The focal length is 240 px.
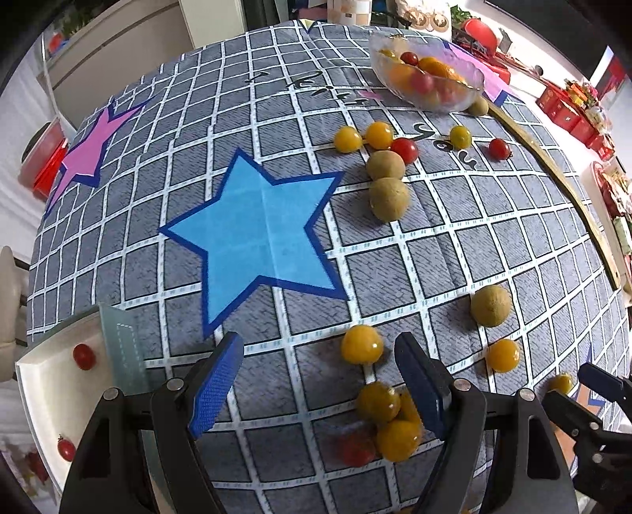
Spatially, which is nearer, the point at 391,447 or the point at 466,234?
the point at 391,447

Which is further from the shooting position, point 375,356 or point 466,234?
point 466,234

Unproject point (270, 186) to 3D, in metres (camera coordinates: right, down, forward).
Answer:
(-0.033, -0.057, 0.159)

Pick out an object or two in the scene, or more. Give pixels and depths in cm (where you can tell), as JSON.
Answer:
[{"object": "white tray", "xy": [52, 378]}, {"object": "red tomato", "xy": [357, 450], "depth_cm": 10.1}]

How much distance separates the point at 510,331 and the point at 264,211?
0.602 feet

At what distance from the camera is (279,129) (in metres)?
0.176

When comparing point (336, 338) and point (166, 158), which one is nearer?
point (336, 338)

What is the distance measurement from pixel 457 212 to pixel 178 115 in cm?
29.2

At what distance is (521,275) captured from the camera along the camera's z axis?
0.433 ft

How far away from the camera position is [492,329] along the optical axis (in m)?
0.123

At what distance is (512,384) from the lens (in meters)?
0.111

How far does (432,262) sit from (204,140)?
0.688 feet

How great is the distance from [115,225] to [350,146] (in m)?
0.209

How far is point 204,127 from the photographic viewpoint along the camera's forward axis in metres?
0.186

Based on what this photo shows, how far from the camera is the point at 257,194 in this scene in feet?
0.516

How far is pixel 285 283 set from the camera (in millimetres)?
138

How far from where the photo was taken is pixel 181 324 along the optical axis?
133 mm

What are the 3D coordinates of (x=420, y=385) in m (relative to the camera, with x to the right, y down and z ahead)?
(0.039, 0.044, 0.080)
